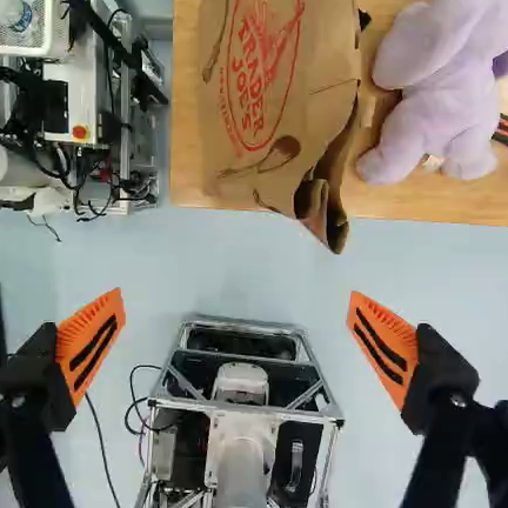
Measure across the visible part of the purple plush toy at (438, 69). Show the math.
Real span ≈ 17.5 cm
Opposite edges: (380, 45), (497, 94)
Apparent span = √((497 - 380)² + (94 - 45)²) = 127 px
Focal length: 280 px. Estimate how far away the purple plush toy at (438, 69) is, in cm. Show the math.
Depth = focal length · real span / apparent span = 280 · 17.5 / 127 = 38.6 cm
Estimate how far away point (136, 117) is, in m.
0.93
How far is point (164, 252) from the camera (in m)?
1.27
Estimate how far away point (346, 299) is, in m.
1.30
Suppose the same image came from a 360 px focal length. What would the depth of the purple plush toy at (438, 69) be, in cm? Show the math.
Depth = focal length · real span / apparent span = 360 · 17.5 / 127 = 49.6 cm
